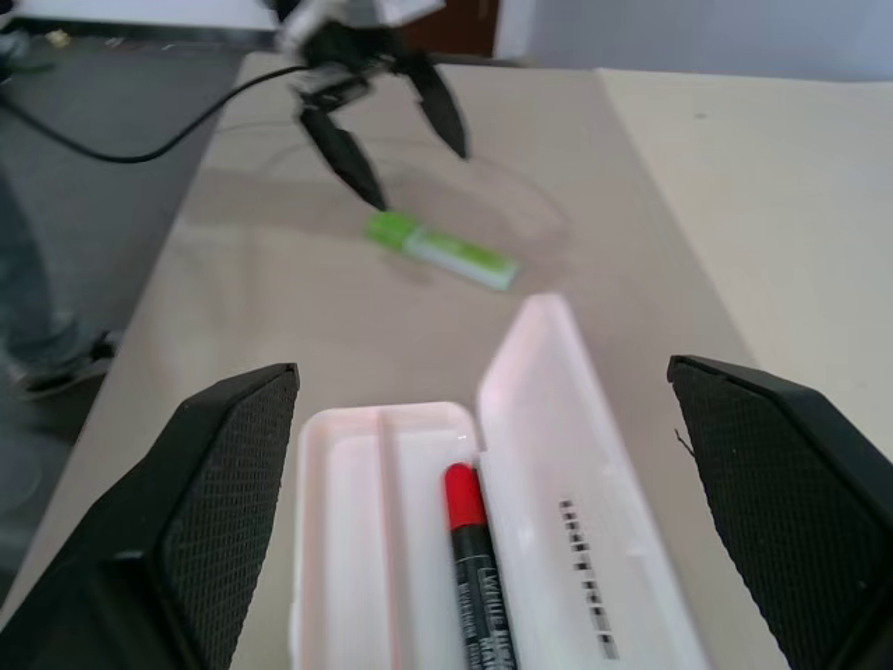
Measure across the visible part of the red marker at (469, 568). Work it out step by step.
Real size ≈ 1.7 cm
Opposite edges: (454, 571), (496, 564)
Apparent size = √((496 − 454)² + (571 − 564)²) = 43 px
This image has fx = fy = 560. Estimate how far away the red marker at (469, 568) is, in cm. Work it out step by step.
Depth = focal length × real size ÷ apparent size = 560 × 1.7 ÷ 43 = 22.1 cm
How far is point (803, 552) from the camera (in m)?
0.07
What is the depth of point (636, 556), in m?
0.15
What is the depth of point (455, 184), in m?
0.42
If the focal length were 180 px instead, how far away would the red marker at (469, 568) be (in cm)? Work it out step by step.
Depth = focal length × real size ÷ apparent size = 180 × 1.7 ÷ 43 = 7.1 cm
